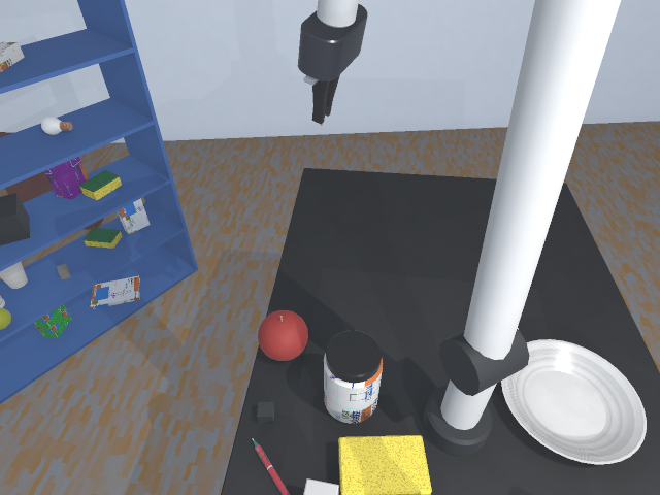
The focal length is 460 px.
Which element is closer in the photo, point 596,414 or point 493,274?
point 493,274

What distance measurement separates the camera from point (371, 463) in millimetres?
517

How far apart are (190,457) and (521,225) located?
1338 mm

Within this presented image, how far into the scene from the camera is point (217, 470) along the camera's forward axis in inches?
52.92

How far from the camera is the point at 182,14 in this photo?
2.29 m

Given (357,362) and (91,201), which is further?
(91,201)

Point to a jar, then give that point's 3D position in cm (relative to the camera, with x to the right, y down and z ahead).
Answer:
(352, 375), at (2.5, 14.5, 51.4)

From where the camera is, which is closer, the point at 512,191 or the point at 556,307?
the point at 512,191

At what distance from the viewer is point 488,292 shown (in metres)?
0.40

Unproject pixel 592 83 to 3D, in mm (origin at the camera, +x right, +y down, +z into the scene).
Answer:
(167, -104, 289)

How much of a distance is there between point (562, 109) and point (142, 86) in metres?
1.38

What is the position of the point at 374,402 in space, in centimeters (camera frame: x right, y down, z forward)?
(5.7, 19.6, 57.6)

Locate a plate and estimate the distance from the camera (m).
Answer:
(576, 403), 0.605 m

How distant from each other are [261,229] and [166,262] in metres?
0.45

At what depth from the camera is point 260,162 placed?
8.455 feet

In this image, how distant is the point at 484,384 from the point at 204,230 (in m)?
1.86

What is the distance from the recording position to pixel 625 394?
1.967 ft

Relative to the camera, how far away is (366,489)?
0.50 m

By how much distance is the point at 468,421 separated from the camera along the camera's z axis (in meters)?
0.53
